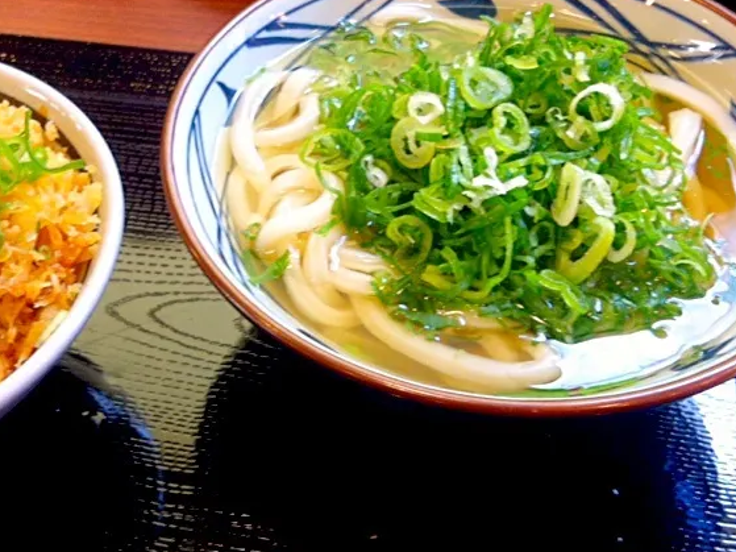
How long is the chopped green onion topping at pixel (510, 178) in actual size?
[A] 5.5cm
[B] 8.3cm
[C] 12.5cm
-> [C] 12.5cm
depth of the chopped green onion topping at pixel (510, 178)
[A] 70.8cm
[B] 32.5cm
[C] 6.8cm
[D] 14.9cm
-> [B] 32.5cm
